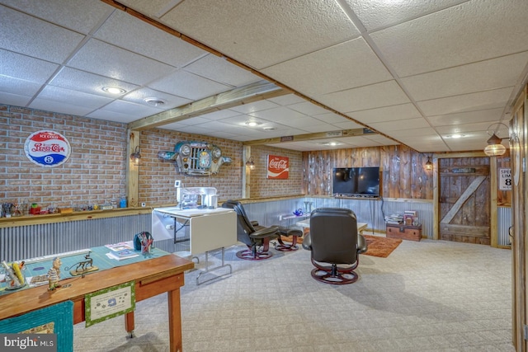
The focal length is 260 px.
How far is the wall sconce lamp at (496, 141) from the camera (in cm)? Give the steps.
Opposite edges: (500, 121), (493, 156)
Physical size ≈ 37.7 cm
Apparent size = √((500 - 493)² + (156 - 121)²) = 36 px
Distance = focal length · physical size / apparent size = 260 · 37.7 / 36 = 272.3 cm
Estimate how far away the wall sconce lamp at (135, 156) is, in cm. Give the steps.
Opposite edges: (137, 145), (137, 165)
Physical size ≈ 32.5 cm
Apparent size = 165 - 145 = 20 px
Distance = focal length · physical size / apparent size = 260 · 32.5 / 20 = 422.5 cm
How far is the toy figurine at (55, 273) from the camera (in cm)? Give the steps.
Opposite edges: (55, 257), (54, 289)
Physical size ≈ 18.9 cm
Apparent size = √((55 - 54)² + (289 - 257)²) = 32 px
Distance = focal length · physical size / apparent size = 260 · 18.9 / 32 = 153.6 cm
